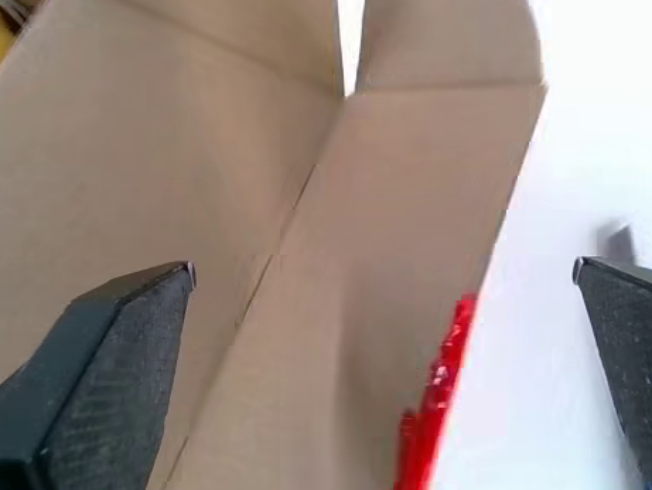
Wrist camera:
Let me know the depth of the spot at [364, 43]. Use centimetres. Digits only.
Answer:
18.3
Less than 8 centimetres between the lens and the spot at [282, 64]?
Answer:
nope
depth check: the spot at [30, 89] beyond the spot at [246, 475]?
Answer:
yep
